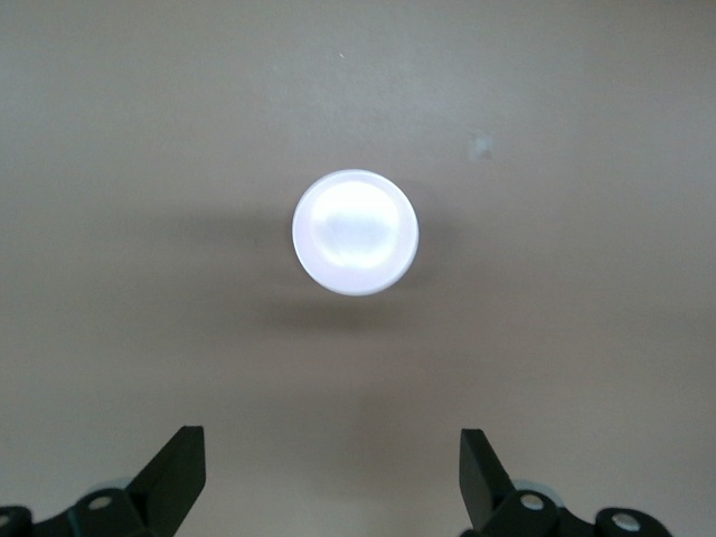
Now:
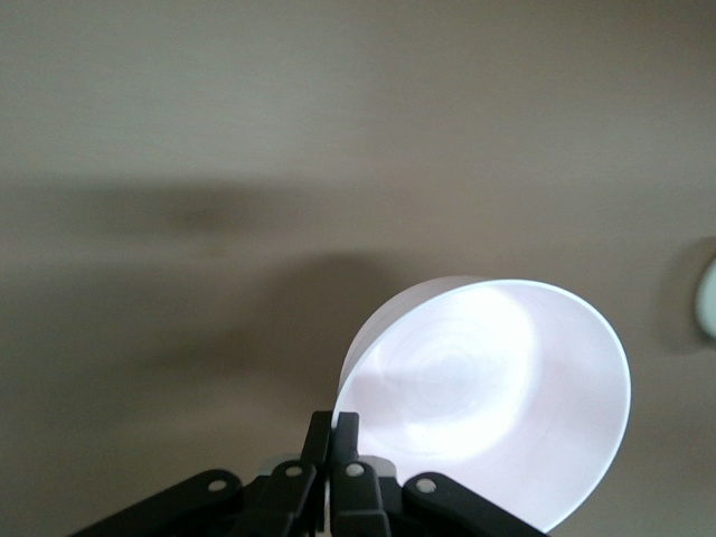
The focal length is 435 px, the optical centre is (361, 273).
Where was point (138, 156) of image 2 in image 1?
[459, 92]
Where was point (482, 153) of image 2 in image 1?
[675, 96]
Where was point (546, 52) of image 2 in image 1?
out of view
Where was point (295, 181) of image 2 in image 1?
[544, 111]
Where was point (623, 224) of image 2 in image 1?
out of view
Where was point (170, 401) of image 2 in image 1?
[449, 243]
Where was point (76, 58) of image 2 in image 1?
[440, 39]
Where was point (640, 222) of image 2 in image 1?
out of view
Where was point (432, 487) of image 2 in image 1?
on the gripper
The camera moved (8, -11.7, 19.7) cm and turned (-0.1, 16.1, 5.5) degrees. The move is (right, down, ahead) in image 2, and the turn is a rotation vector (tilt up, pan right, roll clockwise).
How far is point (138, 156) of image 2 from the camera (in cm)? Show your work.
In image 1: (459, 92)
Lens distortion: small
Without the rotation = (459, 92) rotated by (0.1, -16.1, -5.5) degrees = (318, 92)
Disparity in x = 318 - 138 = 180 px
Pixels from centre = 318 - 361 = -43 px
Depth = (focal length · move right - pixels from centre · move ahead) / disparity = (435 · 8 - (-43) · 19.7) / 180 = (3480 - (-847.1)) / 180 = 4327.1 / 180 = 24.0 cm
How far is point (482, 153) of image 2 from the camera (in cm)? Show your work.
In image 1: (675, 96)
Lens distortion: small
Without the rotation = (675, 96) rotated by (0.1, -16.1, -5.5) degrees = (502, 99)
Disparity in y = 99 - 153 = -54 px
Pixels from centre = 99 - 273 = -174 px
Depth = (focal length · move down - pixels from centre · move ahead) / disparity = (435 · (-11.7) - (-174) · 19.7) / (-54) = (-5089.5 - (-3427.8)) / (-54) = -1661.7 / (-54) = 30.8 cm
